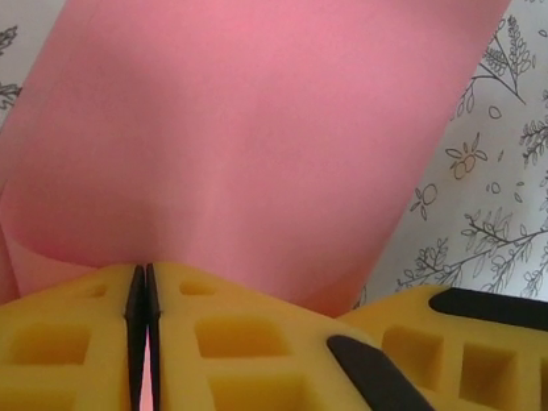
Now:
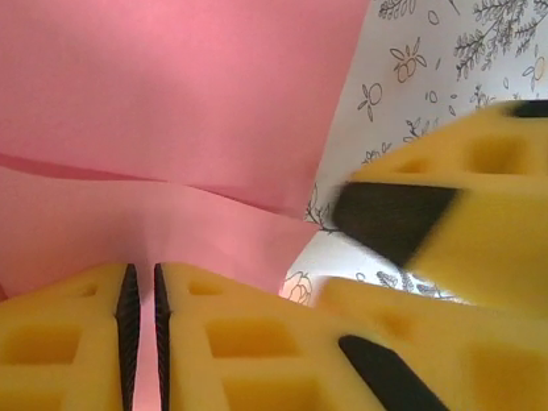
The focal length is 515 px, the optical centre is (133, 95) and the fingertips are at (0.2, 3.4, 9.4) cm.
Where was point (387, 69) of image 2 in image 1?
[443, 168]
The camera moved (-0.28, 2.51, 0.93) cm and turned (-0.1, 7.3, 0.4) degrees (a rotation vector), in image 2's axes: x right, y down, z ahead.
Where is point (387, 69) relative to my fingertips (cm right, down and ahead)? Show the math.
Same point in image 1: (443, 168)
Lens distortion: small
Without the rotation = (443, 168) rotated by (0.1, -7.3, -0.4) degrees = (360, 161)
Disparity in y = 161 − 69 = 92 px
Pixels from centre = 161 − 95 = 66 px
Depth = (focal length × move down − pixels from centre × move ahead) / disparity = (515 × 2.51 − 66 × 0.93) / 92 = (1292.65 − 61.38) / 92 = 1231.27 / 92 = 13.4 cm
Right of the camera = (x − centre x) × depth / focal length = (387 − 133) × 13.4 / 515 = 6.6 cm
Down from the camera = (y − centre y) × depth / focal length = (69 − 95) × 13.4 / 515 = -0.7 cm
From the fingertips = (right, down, depth) − fingertips = (6.6, -0.7, 13.4) − (0.2, 3.4, 9.4) = (6.4, -4.1, 4.0) cm
Would the fingertips close on that exact spot? no
